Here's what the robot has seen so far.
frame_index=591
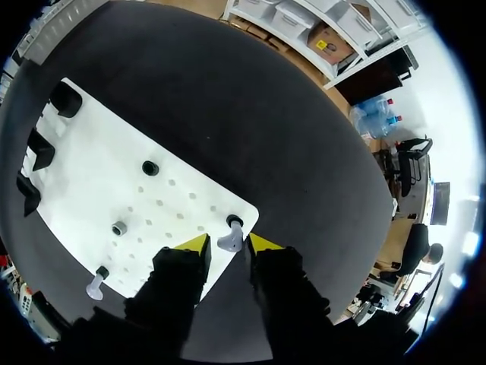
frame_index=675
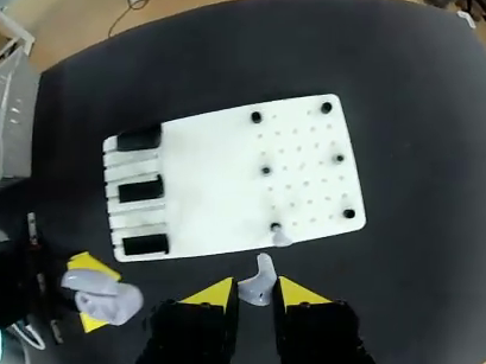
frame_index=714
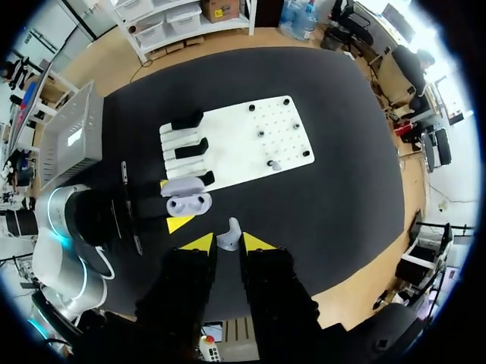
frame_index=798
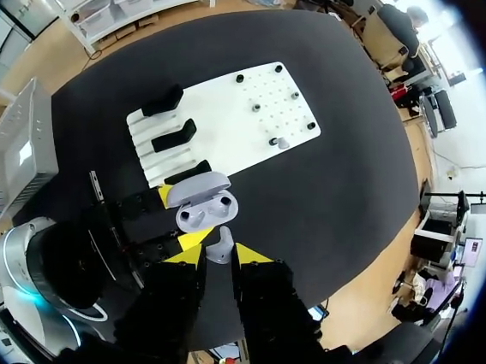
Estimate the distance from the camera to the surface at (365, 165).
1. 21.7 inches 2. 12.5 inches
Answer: 2
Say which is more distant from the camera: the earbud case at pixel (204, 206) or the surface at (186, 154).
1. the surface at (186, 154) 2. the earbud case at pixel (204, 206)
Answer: 1
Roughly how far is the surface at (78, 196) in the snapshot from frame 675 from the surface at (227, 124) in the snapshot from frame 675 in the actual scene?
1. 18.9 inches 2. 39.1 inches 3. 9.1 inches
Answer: 3
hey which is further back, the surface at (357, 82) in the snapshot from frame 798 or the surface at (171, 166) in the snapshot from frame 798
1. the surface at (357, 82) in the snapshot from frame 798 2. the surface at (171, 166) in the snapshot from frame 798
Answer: 1
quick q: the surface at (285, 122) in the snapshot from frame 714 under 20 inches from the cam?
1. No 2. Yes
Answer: 2
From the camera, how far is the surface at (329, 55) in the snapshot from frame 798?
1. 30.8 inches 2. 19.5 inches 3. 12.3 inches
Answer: 3
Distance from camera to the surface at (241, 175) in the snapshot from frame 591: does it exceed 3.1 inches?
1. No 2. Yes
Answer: 2
